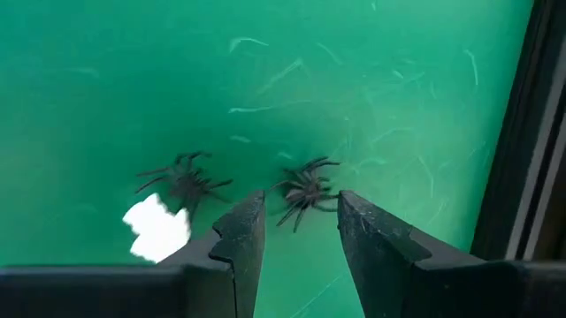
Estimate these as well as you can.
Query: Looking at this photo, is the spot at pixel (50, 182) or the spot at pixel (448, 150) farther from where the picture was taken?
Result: spot at pixel (448, 150)
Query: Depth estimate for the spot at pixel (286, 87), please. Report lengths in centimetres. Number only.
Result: 11.2
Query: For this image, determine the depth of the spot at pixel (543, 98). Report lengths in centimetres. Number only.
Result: 12.9
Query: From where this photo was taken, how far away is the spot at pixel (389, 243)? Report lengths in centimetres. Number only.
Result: 6.8
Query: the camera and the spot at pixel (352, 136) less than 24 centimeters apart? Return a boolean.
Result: true
